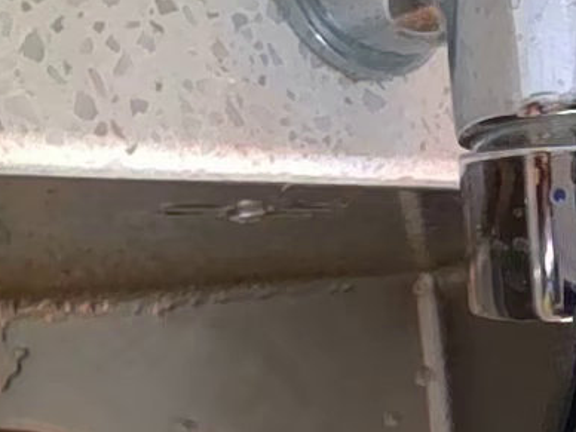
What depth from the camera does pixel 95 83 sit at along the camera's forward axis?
18.6 cm

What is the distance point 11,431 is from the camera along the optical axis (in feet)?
1.311

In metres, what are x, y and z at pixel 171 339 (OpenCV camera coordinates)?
(-0.047, 0.053, 0.435)

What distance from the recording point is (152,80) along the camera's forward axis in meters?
0.193

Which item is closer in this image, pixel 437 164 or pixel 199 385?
pixel 437 164

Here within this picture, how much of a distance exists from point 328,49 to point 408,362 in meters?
0.312

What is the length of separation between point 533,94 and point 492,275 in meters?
0.034

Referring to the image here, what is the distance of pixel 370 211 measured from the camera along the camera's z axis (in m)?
0.284

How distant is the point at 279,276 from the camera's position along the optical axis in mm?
465

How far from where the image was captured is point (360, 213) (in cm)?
28.9

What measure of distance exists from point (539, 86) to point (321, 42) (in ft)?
0.205

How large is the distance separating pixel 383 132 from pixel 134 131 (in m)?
0.065

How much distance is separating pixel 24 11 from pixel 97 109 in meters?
0.018

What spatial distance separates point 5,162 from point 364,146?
0.082 meters

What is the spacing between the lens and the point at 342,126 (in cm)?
22.4

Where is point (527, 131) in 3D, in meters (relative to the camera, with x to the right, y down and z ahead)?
(0.042, -0.015, 0.168)

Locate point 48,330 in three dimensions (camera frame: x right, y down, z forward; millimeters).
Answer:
(-90, 46, 413)

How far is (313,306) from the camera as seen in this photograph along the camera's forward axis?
0.476 metres

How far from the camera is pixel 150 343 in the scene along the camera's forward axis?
43.0 cm
